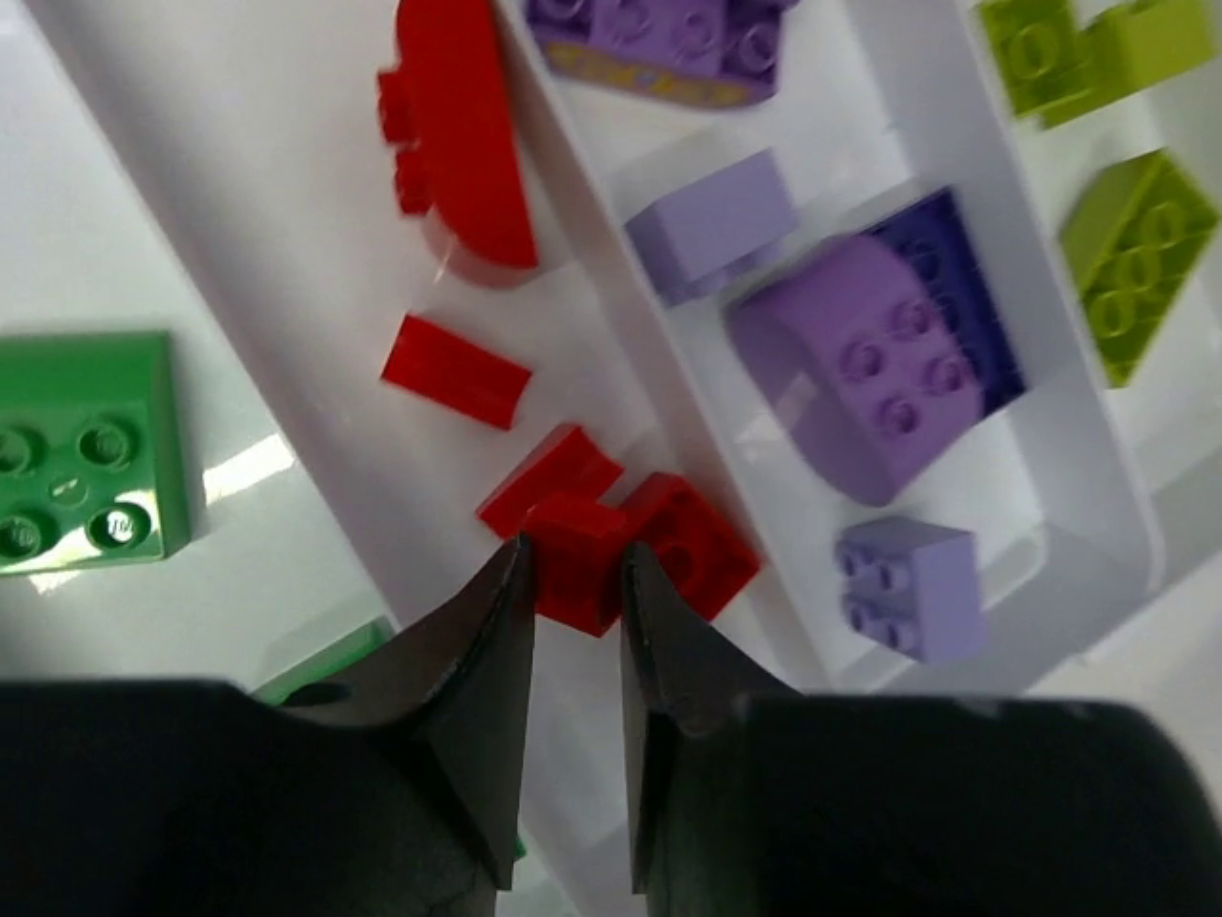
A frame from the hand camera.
<question>To stop the green brick at (90, 453) from being pushed sideways into the small red lego at (434, 363), which side of the green brick at (90, 453) should a stopper go on, right or left, as the camera sees it?
(A) left
(B) right</question>
<answer>B</answer>
<question>Is it accurate to tell a viewer of this photo that the green brick at (90, 453) sits on the right side of the small red lego at (434, 363)?
(A) no
(B) yes</question>
<answer>A</answer>
